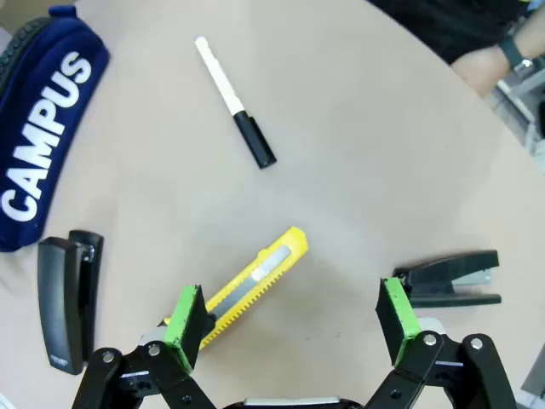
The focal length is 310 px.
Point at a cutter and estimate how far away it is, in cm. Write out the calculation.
Location: (260, 277)
Edges: (237, 275), (258, 298)
Apparent span = √((258 − 237)² + (298 − 275)²) = 31 px
Actual span ≈ 2.4 cm
Distance = focal length × actual span / apparent span = 310 × 2.4 / 31 = 24.0 cm
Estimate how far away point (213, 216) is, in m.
0.245
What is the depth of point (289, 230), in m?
0.243
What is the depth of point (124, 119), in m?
0.244
